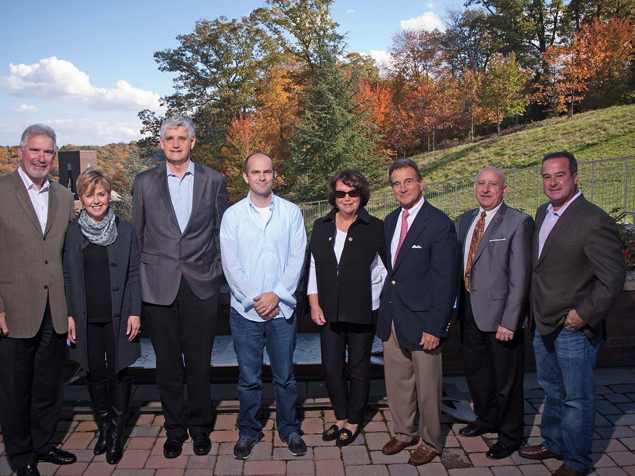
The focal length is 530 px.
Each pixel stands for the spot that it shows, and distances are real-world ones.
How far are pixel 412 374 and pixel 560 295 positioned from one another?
111 centimetres

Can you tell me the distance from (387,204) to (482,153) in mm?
12377

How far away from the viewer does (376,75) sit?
51.8 meters

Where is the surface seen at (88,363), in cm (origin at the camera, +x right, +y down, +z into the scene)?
(-157, 86, 361)

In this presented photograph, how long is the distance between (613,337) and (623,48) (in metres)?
35.4

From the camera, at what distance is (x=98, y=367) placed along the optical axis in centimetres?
364

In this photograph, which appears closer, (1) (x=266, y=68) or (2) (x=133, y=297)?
(2) (x=133, y=297)

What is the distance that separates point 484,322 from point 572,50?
37.3 m

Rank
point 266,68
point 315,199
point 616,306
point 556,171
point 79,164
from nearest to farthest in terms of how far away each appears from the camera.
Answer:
point 556,171 < point 616,306 < point 79,164 < point 315,199 < point 266,68

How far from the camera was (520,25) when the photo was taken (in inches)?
1625

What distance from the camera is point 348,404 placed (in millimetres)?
3924

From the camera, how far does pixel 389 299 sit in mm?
3629

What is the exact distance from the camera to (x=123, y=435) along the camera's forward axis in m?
3.90

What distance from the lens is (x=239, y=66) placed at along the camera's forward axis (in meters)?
39.9

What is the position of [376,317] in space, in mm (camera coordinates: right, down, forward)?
(419, 569, 3798)

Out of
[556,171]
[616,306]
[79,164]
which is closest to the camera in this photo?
[556,171]

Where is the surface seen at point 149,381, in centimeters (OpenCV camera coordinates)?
(-155, 132, 483)

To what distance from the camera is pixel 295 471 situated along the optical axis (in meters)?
3.47

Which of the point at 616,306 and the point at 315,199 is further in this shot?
the point at 315,199

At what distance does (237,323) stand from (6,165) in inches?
1460

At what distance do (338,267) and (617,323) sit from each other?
3100mm

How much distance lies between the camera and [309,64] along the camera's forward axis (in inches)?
1393

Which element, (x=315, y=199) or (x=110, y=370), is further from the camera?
(x=315, y=199)
